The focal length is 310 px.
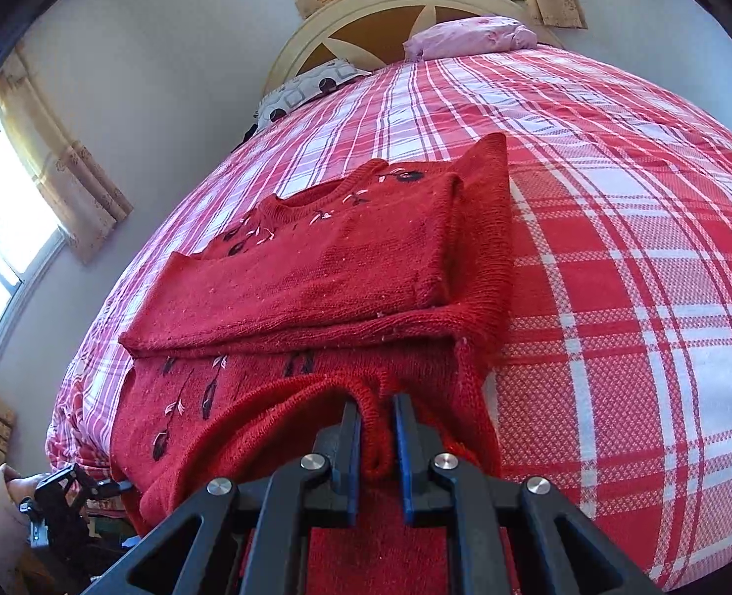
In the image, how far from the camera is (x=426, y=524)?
6.1cm

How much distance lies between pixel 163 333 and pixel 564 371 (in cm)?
31.6

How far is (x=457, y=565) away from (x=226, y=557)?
51mm

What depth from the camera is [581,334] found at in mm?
112

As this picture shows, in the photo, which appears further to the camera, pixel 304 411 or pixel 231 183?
pixel 231 183

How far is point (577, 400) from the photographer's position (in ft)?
0.322

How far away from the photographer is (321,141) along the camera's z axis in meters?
0.522

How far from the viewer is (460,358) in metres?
0.115

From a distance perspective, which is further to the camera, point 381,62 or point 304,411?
point 381,62

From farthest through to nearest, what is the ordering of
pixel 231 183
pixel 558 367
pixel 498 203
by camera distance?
1. pixel 231 183
2. pixel 498 203
3. pixel 558 367

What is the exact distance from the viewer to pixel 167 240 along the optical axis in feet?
1.981

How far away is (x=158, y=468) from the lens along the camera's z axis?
0.556 ft

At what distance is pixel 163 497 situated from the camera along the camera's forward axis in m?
0.126

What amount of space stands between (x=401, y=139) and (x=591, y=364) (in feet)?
1.214

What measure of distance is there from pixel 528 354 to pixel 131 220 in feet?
6.206

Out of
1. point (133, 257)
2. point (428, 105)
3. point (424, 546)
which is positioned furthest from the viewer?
point (133, 257)

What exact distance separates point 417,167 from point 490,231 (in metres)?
0.149

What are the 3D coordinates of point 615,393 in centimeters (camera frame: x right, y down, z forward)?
(10.5, 3.8, 9.0)

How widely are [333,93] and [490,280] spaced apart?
1.398 metres

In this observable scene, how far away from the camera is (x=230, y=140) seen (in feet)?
6.184

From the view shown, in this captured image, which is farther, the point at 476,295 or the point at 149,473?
the point at 149,473

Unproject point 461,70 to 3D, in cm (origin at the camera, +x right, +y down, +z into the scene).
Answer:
(26.2, -65.6, 65.7)

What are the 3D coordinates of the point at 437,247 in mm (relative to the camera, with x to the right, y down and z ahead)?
(33, -23, 137)
